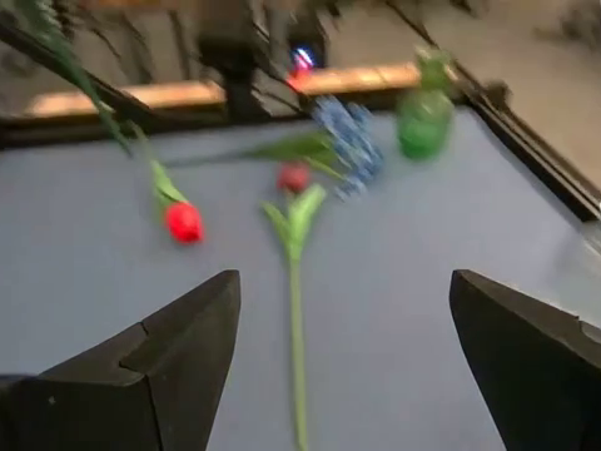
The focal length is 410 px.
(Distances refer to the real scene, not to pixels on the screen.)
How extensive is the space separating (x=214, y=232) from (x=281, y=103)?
269mm

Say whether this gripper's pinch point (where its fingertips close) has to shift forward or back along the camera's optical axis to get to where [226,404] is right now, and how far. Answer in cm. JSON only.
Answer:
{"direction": "forward", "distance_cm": 20.1}

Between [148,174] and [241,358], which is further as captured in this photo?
[148,174]

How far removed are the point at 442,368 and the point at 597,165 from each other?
2.141 m

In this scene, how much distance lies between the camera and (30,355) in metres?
0.348

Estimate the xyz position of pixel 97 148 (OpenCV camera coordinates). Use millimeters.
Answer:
(-294, -112, 598)

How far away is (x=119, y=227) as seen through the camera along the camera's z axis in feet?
1.523

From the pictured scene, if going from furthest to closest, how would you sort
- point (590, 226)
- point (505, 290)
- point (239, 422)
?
point (590, 226) > point (239, 422) > point (505, 290)

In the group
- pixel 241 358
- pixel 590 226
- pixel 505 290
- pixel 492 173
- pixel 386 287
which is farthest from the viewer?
pixel 492 173

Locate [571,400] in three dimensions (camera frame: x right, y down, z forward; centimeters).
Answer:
(4.4, 2.8, 6.4)

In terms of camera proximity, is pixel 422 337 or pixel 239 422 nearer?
pixel 239 422

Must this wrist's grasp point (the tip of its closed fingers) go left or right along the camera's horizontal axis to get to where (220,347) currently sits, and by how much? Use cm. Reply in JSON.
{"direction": "left", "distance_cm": 3.2}

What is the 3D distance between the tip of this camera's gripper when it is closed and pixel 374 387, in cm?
23.5

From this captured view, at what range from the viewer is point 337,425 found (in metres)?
0.294

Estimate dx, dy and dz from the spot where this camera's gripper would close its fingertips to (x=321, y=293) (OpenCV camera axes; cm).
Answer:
(0.5, 4.7, 27.5)

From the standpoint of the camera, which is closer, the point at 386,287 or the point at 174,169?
the point at 386,287

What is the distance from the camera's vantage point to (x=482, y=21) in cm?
365.1

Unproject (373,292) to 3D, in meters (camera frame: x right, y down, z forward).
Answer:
(0.069, 0.063, 0.381)

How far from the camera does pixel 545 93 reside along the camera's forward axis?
2.534 m

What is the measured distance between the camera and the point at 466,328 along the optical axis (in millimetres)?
97

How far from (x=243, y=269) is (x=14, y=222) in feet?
0.940

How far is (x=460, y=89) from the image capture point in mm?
648

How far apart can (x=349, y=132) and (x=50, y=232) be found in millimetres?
375

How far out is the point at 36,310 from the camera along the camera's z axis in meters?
0.383

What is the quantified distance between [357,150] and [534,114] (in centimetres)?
231.1

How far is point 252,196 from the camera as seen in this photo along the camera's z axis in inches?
19.61

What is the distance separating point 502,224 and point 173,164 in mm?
420
